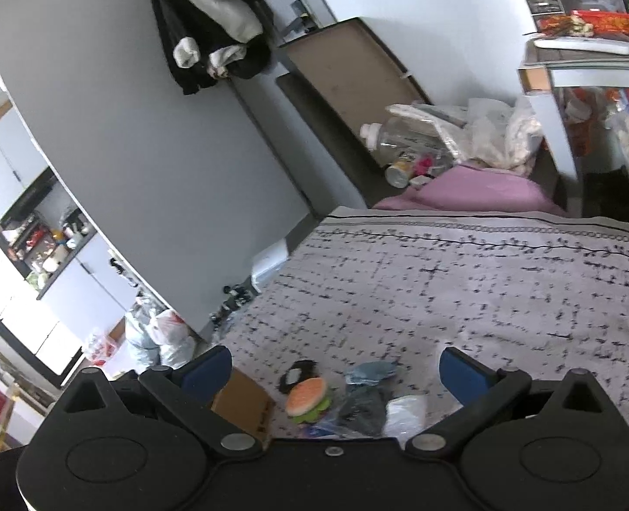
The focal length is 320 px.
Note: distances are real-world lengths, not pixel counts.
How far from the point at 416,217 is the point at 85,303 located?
101.00 inches

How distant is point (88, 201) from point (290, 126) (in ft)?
3.176

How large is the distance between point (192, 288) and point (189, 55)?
103.4cm

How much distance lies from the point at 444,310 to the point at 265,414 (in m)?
0.280

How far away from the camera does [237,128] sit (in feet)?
4.966

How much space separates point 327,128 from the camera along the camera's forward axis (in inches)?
28.96

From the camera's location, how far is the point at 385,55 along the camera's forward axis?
84.8 centimetres

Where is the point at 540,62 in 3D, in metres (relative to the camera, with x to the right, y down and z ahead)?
(0.276, -0.248, 0.277)

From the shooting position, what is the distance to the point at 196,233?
4.787 ft

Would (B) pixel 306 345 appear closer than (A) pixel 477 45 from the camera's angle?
Yes

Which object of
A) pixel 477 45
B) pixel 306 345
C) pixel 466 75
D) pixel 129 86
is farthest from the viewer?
pixel 129 86

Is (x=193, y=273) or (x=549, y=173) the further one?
(x=193, y=273)

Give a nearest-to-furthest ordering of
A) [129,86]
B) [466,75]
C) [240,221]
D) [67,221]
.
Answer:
[466,75] → [129,86] → [240,221] → [67,221]

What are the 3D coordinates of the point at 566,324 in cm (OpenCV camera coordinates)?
(27.2, 7.3, 26.9)

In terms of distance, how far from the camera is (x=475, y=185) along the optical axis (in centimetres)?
53.3

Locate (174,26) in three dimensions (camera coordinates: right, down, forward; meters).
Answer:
(-0.540, -0.864, 0.916)

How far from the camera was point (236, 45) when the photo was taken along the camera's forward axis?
3.245 ft

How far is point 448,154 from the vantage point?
653 mm

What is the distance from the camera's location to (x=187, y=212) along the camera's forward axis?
4.655ft

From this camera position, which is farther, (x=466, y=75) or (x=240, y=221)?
(x=240, y=221)

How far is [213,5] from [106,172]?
0.799 meters

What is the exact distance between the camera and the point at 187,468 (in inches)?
1.77

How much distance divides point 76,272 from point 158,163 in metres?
1.460
